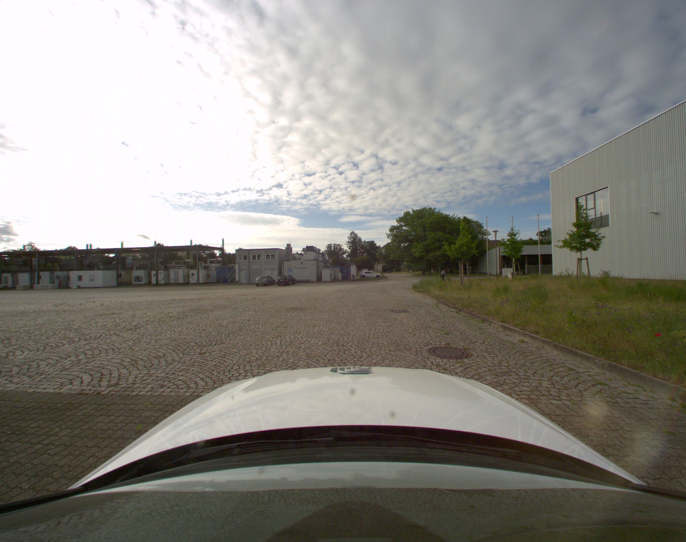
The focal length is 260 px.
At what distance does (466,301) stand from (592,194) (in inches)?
1270

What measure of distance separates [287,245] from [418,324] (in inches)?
1530

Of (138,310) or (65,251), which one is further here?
(65,251)

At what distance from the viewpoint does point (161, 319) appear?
881cm

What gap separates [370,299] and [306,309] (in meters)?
4.74

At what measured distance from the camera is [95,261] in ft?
159

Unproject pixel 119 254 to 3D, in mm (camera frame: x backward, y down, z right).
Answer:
(-51009, -2894, -45403)

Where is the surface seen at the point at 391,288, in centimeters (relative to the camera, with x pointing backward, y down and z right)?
(-2374, 177, 408)

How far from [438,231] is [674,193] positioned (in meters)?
37.0

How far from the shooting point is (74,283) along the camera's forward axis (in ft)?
145

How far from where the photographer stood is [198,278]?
149 ft

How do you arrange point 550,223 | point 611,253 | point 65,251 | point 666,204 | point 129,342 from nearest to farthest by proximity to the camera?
point 129,342 → point 666,204 → point 611,253 → point 550,223 → point 65,251

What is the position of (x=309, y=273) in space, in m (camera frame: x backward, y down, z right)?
(-42.93, 0.62, -6.42)

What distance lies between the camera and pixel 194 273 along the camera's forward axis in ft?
155

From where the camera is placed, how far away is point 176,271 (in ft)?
156

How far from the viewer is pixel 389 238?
70805 mm

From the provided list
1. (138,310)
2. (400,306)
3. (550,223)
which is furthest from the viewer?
(550,223)

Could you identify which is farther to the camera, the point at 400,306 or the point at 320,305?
the point at 320,305

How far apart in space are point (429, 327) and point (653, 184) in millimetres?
31146

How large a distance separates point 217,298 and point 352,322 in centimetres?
1243

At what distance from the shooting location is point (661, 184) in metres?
22.3

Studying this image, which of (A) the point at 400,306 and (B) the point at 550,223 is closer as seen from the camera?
(A) the point at 400,306

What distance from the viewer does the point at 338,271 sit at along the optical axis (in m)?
46.4
